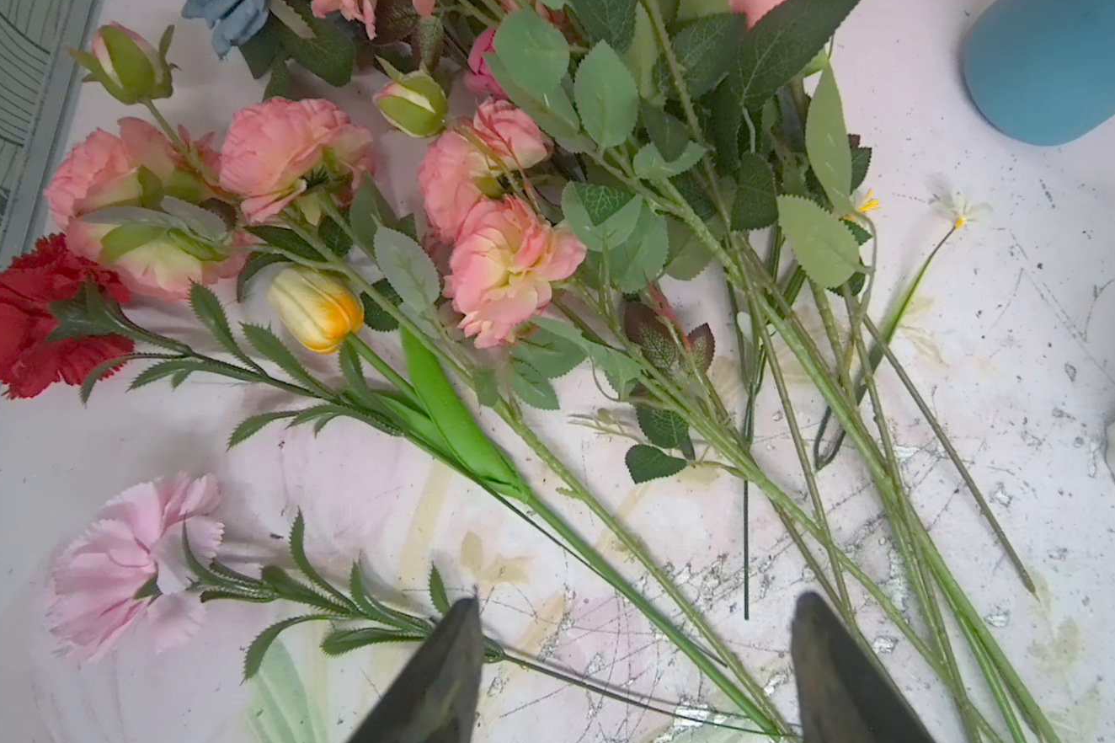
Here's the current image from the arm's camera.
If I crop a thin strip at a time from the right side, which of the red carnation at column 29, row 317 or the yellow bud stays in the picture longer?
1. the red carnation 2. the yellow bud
1. the red carnation
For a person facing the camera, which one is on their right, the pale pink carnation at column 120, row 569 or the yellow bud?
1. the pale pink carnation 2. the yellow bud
1. the pale pink carnation
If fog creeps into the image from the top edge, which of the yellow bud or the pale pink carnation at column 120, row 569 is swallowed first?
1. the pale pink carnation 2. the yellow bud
2. the yellow bud
